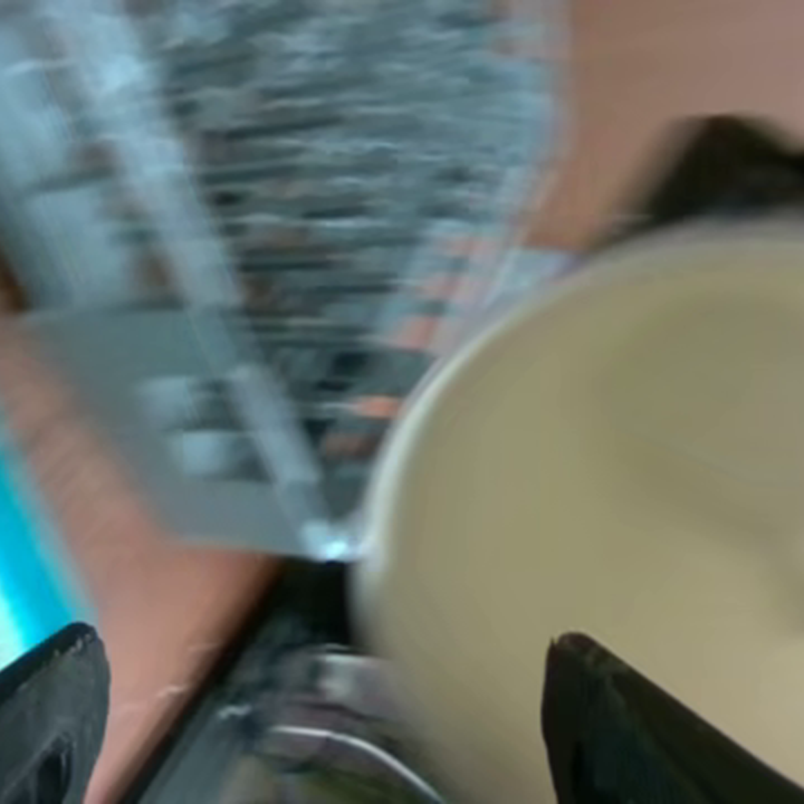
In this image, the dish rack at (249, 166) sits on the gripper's left.
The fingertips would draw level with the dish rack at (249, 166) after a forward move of 34.5 centimetres.
